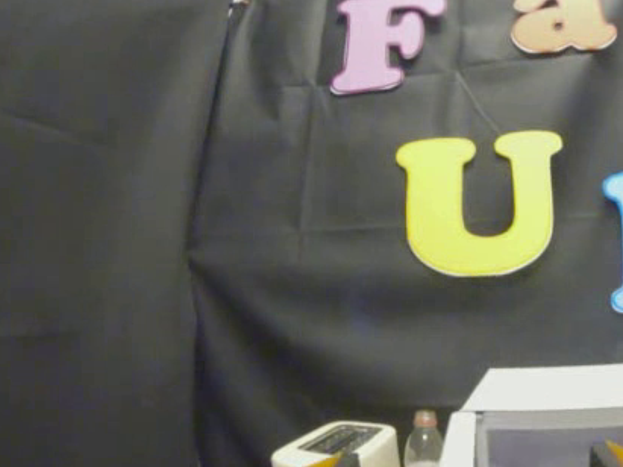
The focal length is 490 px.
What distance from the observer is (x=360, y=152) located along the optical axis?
1099 mm

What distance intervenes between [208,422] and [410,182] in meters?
0.813

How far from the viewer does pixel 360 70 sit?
3.890 ft

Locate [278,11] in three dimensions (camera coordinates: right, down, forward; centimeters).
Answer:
(-15.0, -75.6, 135.3)

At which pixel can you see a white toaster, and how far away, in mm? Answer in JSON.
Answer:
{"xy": [332, 441], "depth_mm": 709}

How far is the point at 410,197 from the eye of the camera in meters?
1.014

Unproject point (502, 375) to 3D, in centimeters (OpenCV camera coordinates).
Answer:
(30.9, 27.6, 73.8)

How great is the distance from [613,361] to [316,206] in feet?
2.437

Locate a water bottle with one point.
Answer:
(420, 458)

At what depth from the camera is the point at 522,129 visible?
961 mm

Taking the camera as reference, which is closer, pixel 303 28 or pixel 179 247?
pixel 179 247

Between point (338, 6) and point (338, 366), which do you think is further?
point (338, 6)

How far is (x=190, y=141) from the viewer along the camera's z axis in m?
1.198

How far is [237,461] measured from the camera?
1.091m

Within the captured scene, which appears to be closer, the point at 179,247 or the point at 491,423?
the point at 491,423

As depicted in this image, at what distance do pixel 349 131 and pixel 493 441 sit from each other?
827 mm

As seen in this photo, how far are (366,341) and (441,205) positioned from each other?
0.361 metres

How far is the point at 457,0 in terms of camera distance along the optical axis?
1.134 metres

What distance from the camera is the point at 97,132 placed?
0.965 meters
